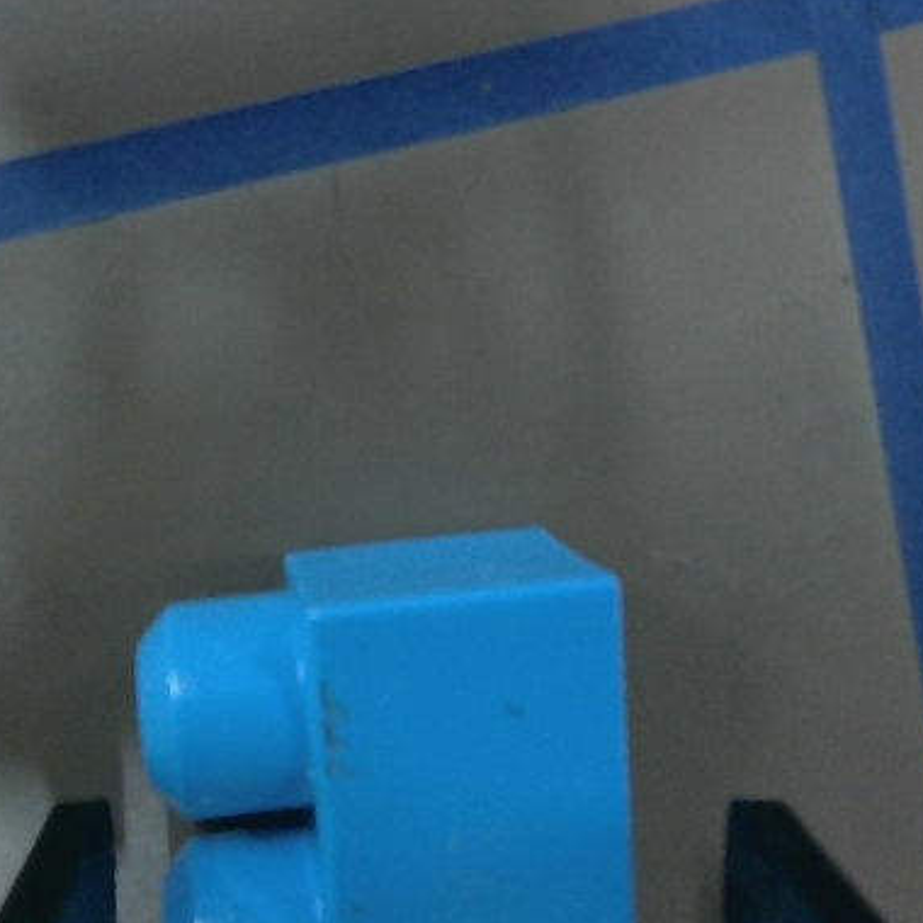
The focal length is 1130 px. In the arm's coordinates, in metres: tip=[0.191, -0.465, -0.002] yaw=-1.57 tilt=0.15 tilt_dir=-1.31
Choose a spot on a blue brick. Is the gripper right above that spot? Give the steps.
Blue brick: pixel (411, 785)
Spot straight below the gripper: (429, 831)
Gap right in the image ≈ -0.007 m
Gap up in the image ≈ 0.018 m
Image right, in the arm's axes = (cos(yaw), sin(yaw)) = (cos(-1.57), sin(-1.57)) = (0.001, -1.000)
Image up, in the arm's axes = (-sin(yaw), cos(yaw)) = (1.000, 0.001)
Move = gap right · image right + gap up · image up = -0.007 · (0.001, -1.000) + 0.018 · (1.000, 0.001) = (0.018, 0.007) m
Target = tip + move = (0.191, -0.465) + (0.018, 0.007) = (0.209, -0.458) m
Length of the move = √(0.018² + 0.007²) = 0.019 m
Lined up (within 0.02 m)? 0.019 < 0.02, so yes
